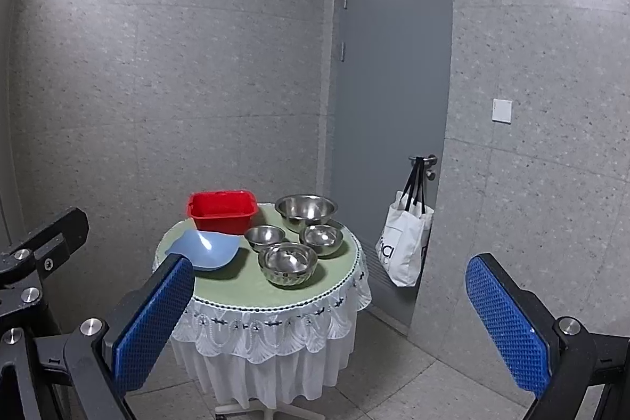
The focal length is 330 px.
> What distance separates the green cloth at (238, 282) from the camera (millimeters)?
734 mm
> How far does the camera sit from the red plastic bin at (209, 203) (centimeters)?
111.0 cm
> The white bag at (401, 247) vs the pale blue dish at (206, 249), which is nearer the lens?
The pale blue dish
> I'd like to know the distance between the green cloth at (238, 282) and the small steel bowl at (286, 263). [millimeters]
125 mm
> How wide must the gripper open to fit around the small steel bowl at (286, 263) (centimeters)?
13.4 cm
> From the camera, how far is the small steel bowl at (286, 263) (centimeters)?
76.6 cm
